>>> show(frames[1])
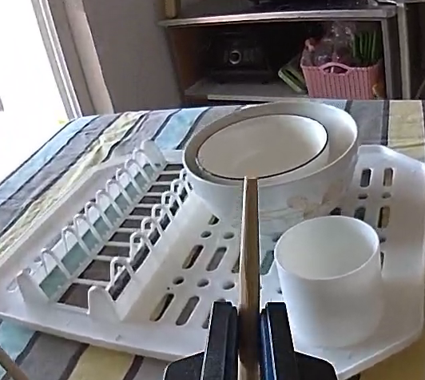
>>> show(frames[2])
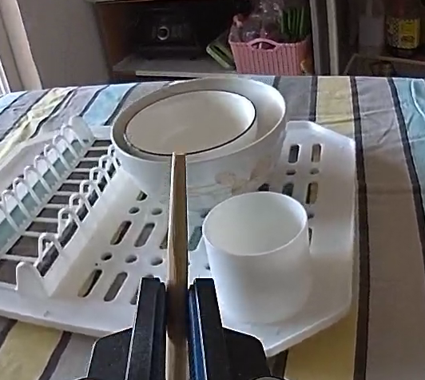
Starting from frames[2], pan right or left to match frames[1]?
left

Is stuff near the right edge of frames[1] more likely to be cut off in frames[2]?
no

